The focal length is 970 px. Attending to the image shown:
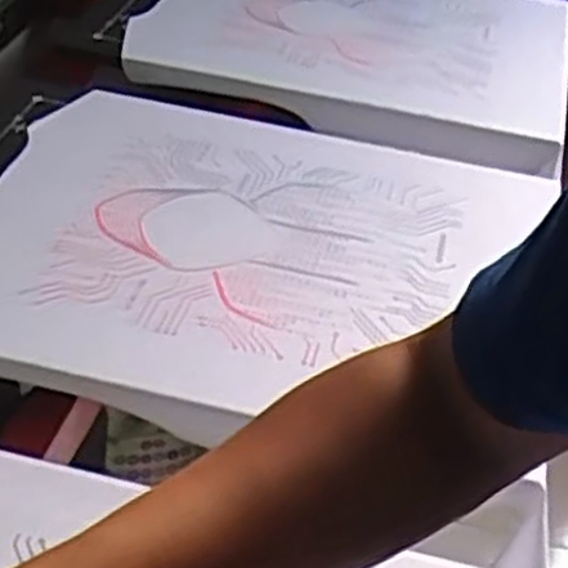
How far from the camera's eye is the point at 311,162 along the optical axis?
3.344ft

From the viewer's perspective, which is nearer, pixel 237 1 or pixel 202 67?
pixel 202 67

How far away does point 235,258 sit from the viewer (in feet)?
2.89

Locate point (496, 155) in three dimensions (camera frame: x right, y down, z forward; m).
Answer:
(0.239, -0.145, 1.074)

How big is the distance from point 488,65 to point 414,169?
12.53 inches

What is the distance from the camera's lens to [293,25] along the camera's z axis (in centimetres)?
126.9

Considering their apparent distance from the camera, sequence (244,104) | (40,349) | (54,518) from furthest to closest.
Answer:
(244,104), (40,349), (54,518)

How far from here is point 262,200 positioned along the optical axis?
94.6cm

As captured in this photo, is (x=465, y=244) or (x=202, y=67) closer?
(x=465, y=244)

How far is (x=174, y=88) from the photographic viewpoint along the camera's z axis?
113.1cm

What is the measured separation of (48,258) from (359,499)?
1.618ft

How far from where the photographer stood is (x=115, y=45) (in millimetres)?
1200

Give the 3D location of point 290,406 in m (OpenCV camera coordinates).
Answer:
(0.003, 0.056, 0.454)

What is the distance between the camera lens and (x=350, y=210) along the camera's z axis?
0.95 meters

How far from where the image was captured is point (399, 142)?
3.515 ft

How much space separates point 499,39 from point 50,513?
0.91 m

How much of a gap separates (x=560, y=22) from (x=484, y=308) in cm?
104.4

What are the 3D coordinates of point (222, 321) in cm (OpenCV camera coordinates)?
(-5.1, 3.0, 80.7)

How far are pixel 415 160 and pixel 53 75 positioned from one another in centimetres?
44.5

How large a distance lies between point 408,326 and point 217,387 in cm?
18.5

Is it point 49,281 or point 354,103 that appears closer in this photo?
point 49,281

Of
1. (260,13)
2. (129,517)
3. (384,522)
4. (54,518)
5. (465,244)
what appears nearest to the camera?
(129,517)

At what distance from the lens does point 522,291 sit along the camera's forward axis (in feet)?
1.32
